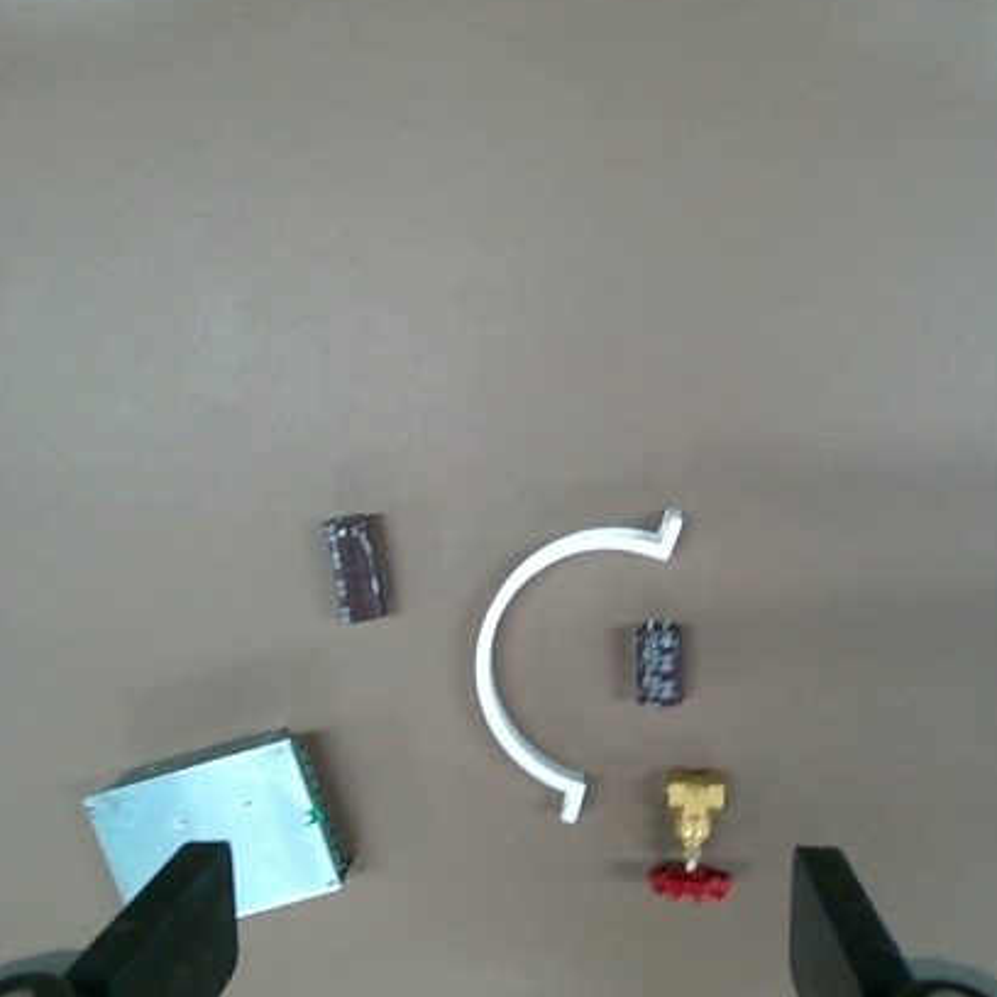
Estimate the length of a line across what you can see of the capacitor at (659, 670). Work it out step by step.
True size ≈ 5.1 cm
Edges: (659, 621), (659, 707)
Apparent size = 707 - 621 = 86 px
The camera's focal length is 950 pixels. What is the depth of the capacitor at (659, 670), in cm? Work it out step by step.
Depth = focal length × true size / apparent size = 950 × 5.1 / 86 = 56.3 cm
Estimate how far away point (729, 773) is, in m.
0.60
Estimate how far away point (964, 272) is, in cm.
56.3
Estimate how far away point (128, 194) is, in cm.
55.3
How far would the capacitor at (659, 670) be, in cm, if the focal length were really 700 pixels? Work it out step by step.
Depth = focal length × true size / apparent size = 700 × 5.1 / 86 = 41.5 cm
